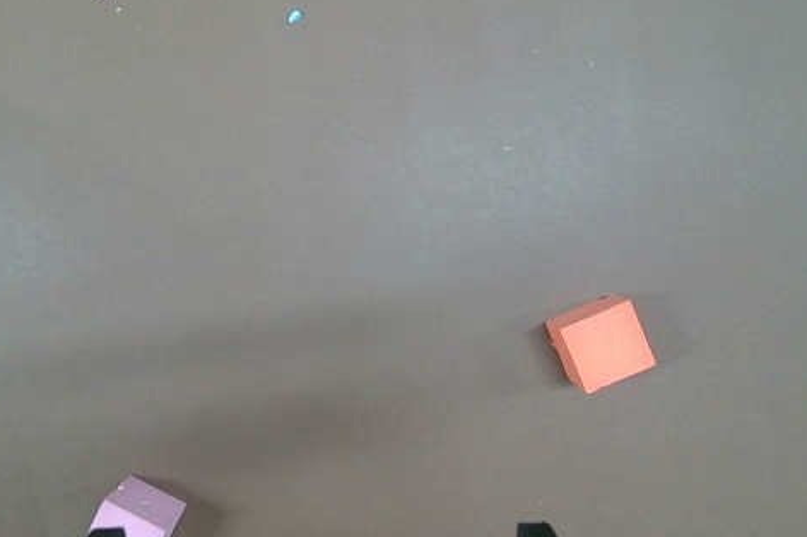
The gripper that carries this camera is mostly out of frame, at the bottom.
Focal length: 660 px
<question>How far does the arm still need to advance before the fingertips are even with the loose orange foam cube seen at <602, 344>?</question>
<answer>Still 0.372 m.</answer>
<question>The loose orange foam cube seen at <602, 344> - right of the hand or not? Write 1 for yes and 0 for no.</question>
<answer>1</answer>
